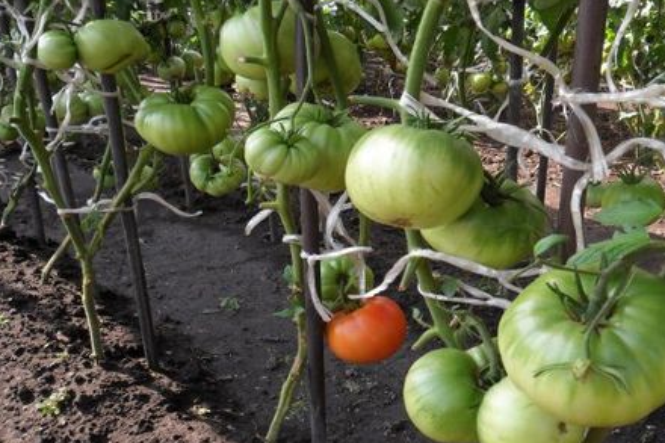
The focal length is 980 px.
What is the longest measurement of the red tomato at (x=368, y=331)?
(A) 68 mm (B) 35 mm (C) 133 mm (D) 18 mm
A
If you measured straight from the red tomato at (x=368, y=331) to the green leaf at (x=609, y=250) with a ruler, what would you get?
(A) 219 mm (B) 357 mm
B
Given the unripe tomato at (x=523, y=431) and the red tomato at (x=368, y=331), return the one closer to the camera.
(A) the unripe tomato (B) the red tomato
A
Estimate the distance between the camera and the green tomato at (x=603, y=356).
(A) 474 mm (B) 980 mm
A
